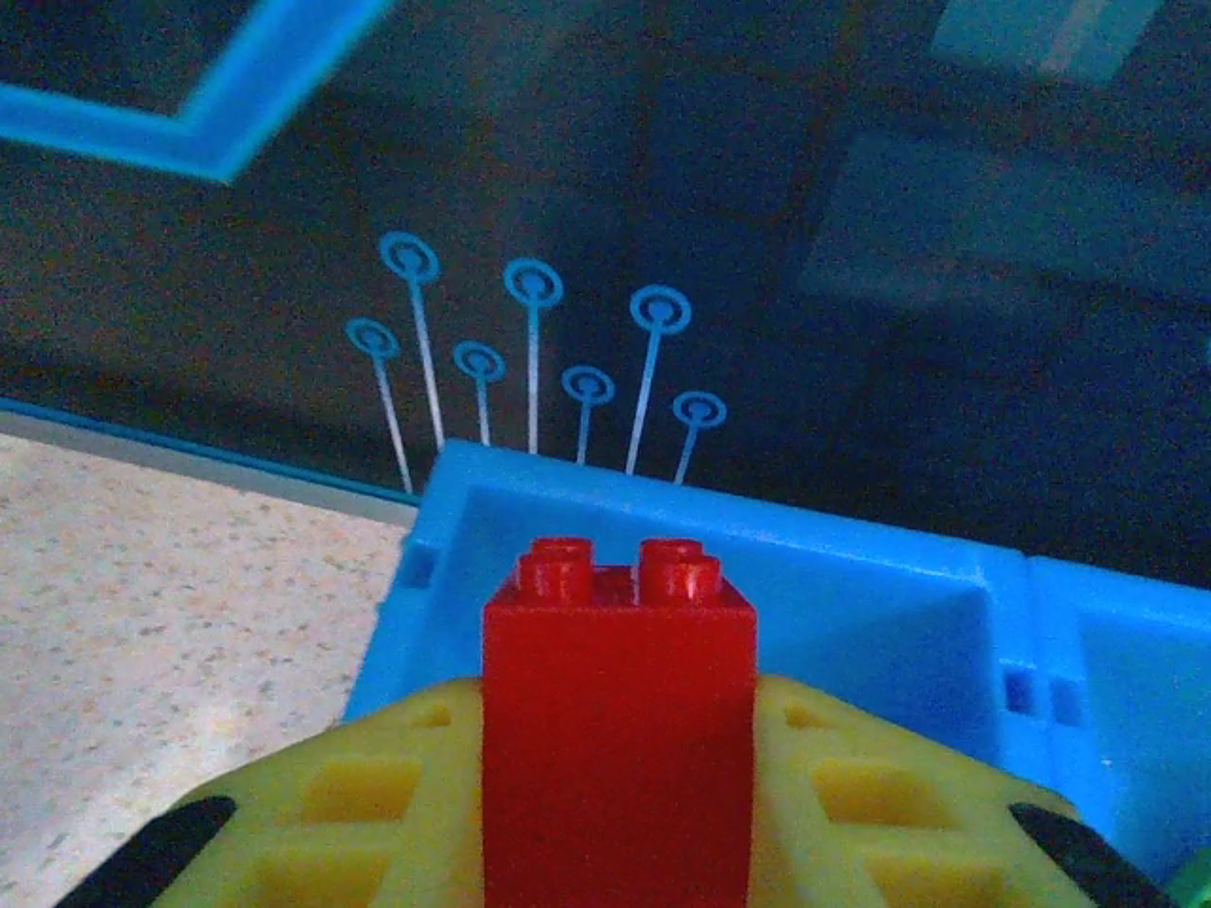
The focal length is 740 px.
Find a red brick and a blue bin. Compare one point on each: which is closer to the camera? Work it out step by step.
Red brick: at (623, 663), depth ≈ 8.0 cm
Blue bin: at (890, 627), depth ≈ 20.4 cm
Compare the depths: 8.0 < 20.4
Closer: red brick
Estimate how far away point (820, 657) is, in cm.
22.8
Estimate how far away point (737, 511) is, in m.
0.189
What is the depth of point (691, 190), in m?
0.175
